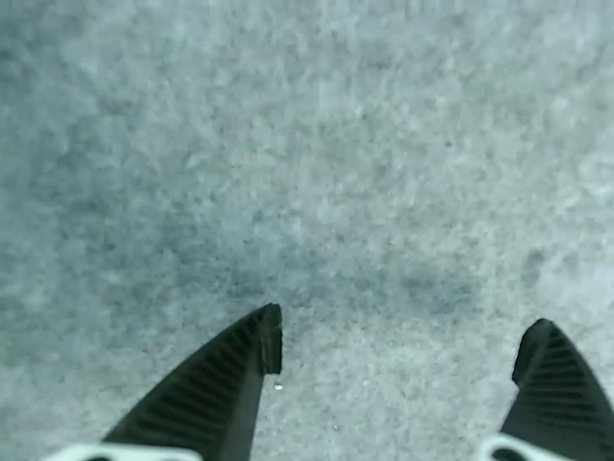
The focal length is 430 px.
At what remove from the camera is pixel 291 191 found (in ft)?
0.374

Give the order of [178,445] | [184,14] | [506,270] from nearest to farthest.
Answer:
[178,445], [184,14], [506,270]

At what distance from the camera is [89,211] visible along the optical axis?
0.372 ft

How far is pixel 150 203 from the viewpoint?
113mm

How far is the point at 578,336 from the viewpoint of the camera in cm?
13.1

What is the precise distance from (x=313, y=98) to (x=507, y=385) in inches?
4.12

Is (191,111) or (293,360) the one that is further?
(293,360)

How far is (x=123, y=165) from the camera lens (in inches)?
4.36

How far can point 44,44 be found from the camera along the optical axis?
10.3 cm

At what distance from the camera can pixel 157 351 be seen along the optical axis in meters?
0.127

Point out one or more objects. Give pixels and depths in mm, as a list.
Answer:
- grey worktop (289, 144): 111 mm

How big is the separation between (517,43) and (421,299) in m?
0.071

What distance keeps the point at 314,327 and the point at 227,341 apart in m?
0.032

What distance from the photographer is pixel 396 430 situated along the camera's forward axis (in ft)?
0.454

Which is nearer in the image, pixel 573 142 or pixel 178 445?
pixel 178 445

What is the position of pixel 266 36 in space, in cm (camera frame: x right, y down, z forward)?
(-1.2, -4.7, 10.5)

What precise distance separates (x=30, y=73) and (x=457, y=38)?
0.342 feet

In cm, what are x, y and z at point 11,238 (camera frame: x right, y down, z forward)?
(-8.1, 0.2, 11.5)
